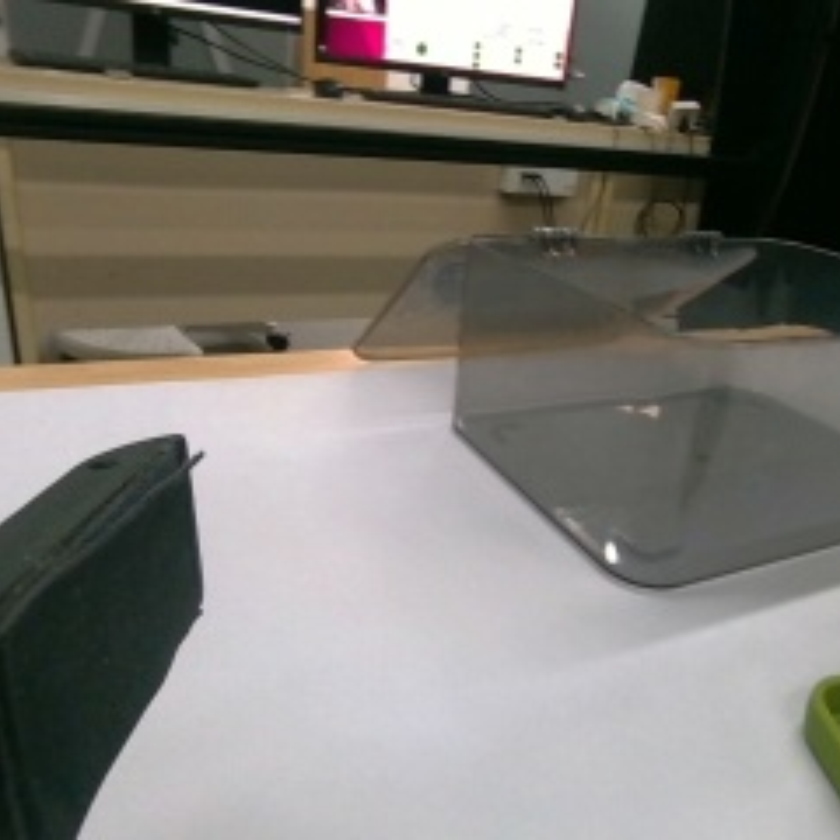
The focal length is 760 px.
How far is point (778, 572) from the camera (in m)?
0.299
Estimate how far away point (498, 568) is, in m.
0.283
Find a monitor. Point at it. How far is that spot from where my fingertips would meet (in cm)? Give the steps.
Where the fingertips would meet: pixel (530, 462), depth ~ 11.2 cm
Monitor: pixel (477, 40), depth ~ 177.2 cm
Forward = object depth - fingertip depth = 177.2 - 11.2 = 166.0 cm
Right of the fingertips ~ 3.6 cm
Down from the fingertips ~ -89.3 cm
Straight-line distance = sqrt(forward**2 + right**2 + down**2) = sqrt(166.0**2 + 3.6**2 + (-89.3)**2) = 188.5 cm
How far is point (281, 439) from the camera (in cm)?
36.4
